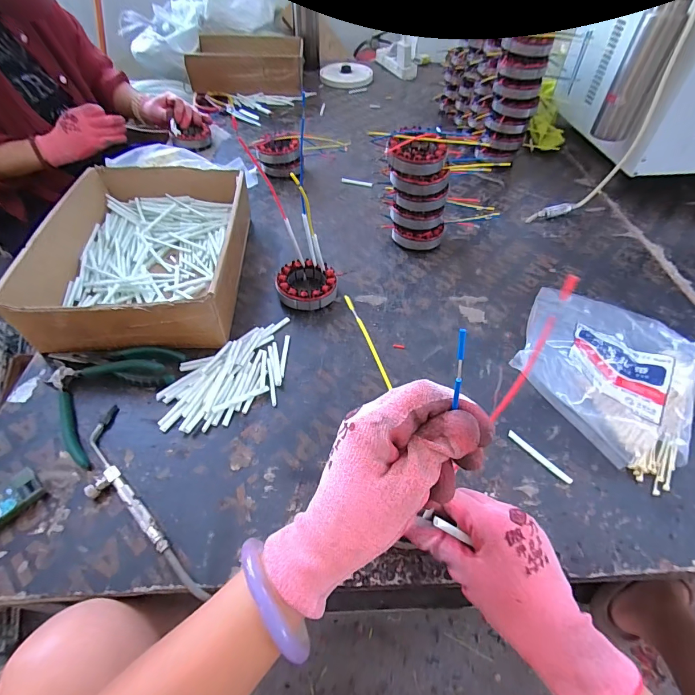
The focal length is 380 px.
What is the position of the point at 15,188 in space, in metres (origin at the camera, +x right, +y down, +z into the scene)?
(-0.677, -0.324, 0.777)

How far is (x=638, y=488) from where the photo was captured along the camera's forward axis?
0.389 meters

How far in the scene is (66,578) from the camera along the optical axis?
32.7cm

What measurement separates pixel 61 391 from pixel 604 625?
885 millimetres

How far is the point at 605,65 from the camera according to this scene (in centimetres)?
75.6

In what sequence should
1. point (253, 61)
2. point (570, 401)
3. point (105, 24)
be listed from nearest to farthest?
point (570, 401) → point (253, 61) → point (105, 24)

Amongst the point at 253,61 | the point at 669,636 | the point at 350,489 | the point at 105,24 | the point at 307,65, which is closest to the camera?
the point at 350,489

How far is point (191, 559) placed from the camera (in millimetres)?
339

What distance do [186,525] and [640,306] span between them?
2.145ft

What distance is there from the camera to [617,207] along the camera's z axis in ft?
2.357

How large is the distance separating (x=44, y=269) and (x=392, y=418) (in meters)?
0.523

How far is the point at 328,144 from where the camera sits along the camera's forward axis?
2.699ft

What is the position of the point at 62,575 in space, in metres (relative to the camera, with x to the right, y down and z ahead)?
(-0.245, 0.196, 0.328)

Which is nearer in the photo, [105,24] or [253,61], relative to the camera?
[253,61]

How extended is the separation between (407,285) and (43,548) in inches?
20.29

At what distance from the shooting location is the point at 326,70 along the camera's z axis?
113.4 cm

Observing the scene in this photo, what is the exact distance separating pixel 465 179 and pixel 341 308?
0.471 m

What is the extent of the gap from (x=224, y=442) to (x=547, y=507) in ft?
1.101

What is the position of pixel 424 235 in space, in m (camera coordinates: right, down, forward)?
(0.126, -0.182, 0.620)

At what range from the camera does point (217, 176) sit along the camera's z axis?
626 mm

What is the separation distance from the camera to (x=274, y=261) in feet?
1.967

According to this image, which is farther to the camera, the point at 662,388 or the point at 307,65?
the point at 307,65

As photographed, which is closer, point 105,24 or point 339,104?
point 339,104
